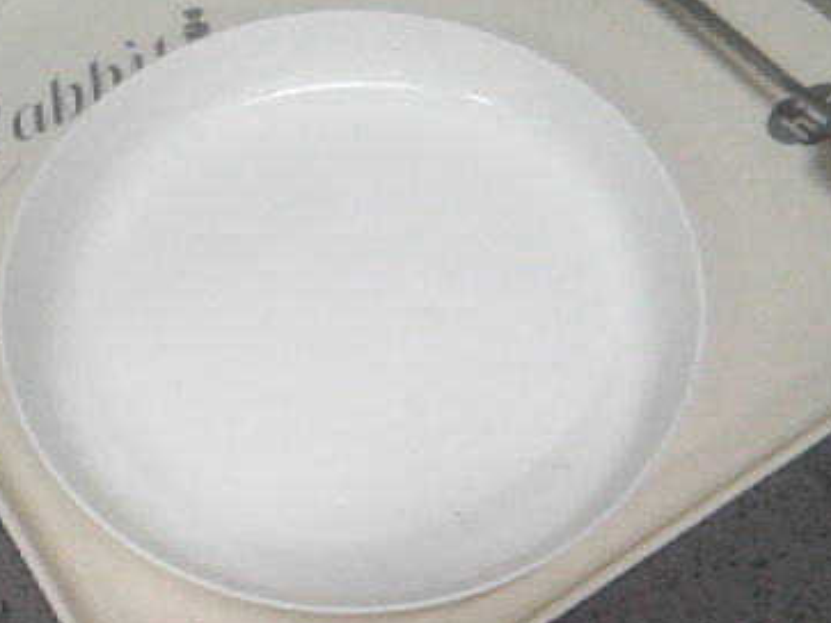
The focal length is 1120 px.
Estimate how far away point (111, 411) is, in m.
0.300
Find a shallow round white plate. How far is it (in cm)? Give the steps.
Position in the image: (355, 287)
Endpoints: (3, 311), (701, 311)
Span in pixels = 701 - 3 = 698 px
True span ≈ 18.5 cm
Depth = focal length × true span / span in pixels = 1120 × 18.5 / 698 = 29.7 cm
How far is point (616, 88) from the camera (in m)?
0.347
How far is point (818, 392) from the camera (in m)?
0.305
